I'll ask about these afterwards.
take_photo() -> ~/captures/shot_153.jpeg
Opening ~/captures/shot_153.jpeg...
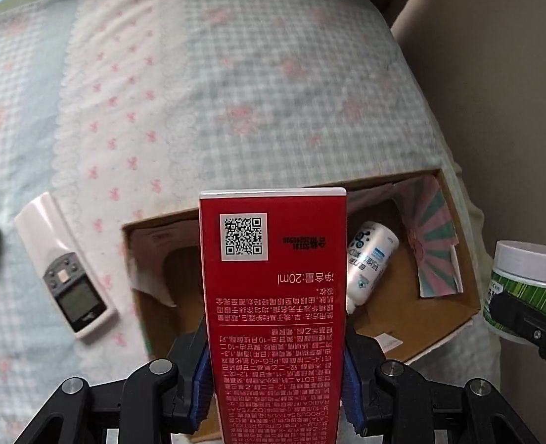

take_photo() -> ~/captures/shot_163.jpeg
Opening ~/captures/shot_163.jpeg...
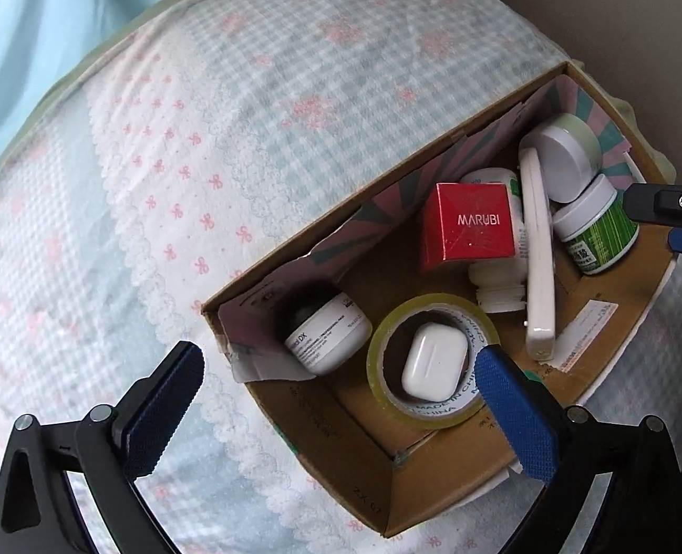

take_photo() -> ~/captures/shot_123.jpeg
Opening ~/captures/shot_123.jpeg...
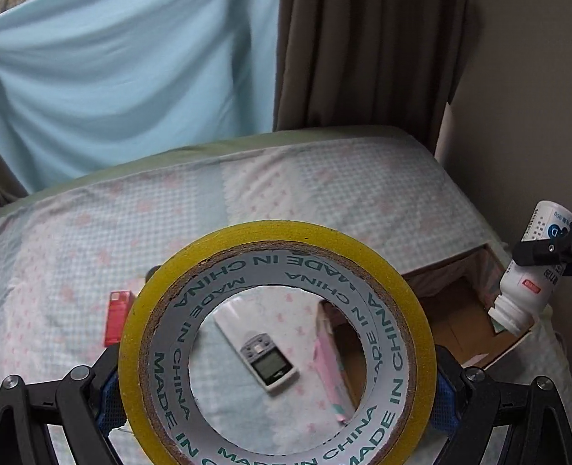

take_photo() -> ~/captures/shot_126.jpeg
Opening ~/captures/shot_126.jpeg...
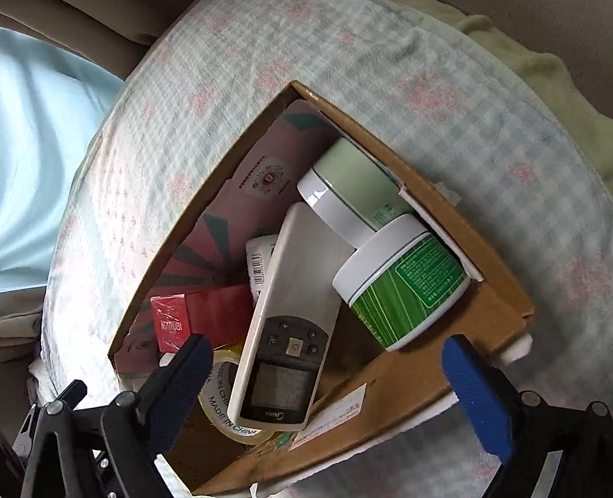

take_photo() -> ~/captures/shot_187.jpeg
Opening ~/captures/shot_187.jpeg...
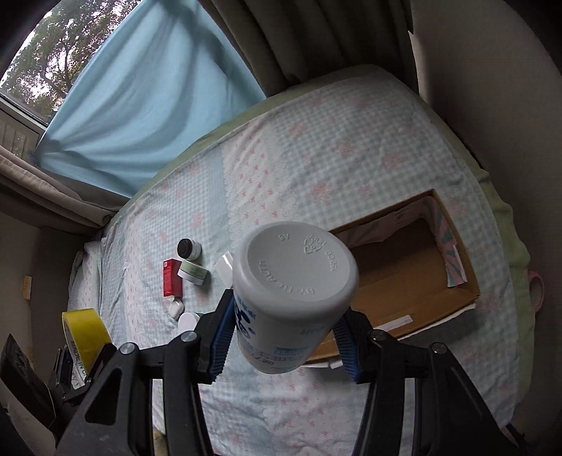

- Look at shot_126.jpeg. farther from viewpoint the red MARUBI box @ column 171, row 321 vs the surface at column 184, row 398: The red MARUBI box @ column 171, row 321.
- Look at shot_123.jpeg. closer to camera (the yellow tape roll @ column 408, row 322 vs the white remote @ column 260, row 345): The yellow tape roll.
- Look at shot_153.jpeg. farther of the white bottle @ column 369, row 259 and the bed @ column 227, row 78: The bed.
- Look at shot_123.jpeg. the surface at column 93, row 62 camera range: 64.0 cm.
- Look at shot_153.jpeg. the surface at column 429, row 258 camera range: 31.9 cm.
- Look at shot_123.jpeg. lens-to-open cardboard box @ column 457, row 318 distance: 41.6 cm.
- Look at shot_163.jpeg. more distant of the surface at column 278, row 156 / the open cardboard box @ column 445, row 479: The surface at column 278, row 156.
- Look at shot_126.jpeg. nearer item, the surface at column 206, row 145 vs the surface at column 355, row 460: The surface at column 355, row 460.
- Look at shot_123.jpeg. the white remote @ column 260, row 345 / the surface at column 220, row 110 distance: 81.0 cm.
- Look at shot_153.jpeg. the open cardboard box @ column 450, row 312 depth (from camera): 27.7 cm.
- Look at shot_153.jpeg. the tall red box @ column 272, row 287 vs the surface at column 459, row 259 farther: The surface at column 459, row 259.
